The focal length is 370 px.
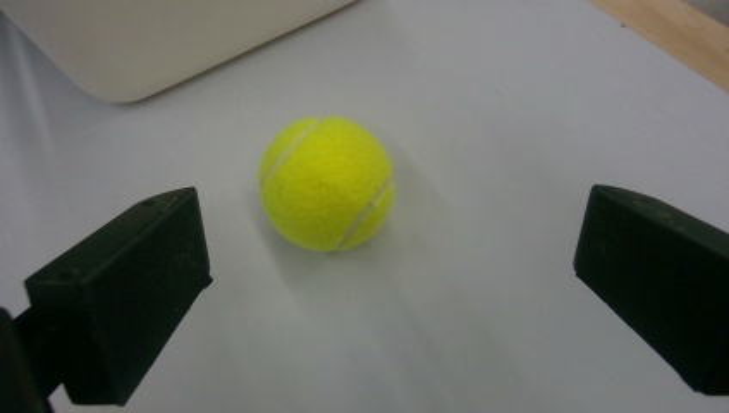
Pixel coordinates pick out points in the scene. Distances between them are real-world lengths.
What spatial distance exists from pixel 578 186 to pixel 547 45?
0.400 ft

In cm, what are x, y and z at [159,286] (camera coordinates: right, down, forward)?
(-3.9, 1.5, 7.1)

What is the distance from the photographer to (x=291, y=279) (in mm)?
198

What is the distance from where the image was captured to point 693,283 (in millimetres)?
65

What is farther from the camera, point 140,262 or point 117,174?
point 117,174

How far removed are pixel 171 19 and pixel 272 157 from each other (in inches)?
4.90

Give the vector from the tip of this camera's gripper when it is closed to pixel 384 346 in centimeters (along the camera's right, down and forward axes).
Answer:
(0.1, 5.9, 6.9)

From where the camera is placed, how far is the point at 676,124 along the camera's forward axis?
0.785 ft

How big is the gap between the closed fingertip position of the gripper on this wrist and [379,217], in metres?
0.07

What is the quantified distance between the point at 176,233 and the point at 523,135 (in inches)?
8.68

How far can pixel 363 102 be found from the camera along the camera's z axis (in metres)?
0.25

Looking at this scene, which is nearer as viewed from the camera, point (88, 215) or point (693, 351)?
point (693, 351)

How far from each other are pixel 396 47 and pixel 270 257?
0.594 ft

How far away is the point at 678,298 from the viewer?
68 mm

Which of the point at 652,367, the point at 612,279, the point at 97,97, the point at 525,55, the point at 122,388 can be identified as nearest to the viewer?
the point at 122,388

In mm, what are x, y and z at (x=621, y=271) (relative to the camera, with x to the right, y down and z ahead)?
(55, 14, 79)

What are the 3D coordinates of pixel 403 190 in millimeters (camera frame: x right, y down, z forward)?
(24, -10, 222)

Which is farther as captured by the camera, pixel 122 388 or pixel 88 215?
pixel 88 215

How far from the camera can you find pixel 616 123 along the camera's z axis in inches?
9.48

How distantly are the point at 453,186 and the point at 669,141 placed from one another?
0.471ft

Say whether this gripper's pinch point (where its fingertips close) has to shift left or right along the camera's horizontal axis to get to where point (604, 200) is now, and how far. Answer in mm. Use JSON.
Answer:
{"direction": "right", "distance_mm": 44}

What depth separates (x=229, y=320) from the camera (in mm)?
189

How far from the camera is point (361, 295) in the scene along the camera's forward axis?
0.19 m

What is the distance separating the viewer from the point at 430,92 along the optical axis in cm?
25.7

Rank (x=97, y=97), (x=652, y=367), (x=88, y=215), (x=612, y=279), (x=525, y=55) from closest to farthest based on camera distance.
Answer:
(x=612, y=279) → (x=652, y=367) → (x=88, y=215) → (x=97, y=97) → (x=525, y=55)

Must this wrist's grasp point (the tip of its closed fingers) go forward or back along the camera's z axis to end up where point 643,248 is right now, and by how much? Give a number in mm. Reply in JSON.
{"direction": "back", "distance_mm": 38}

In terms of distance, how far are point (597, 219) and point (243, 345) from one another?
0.16m
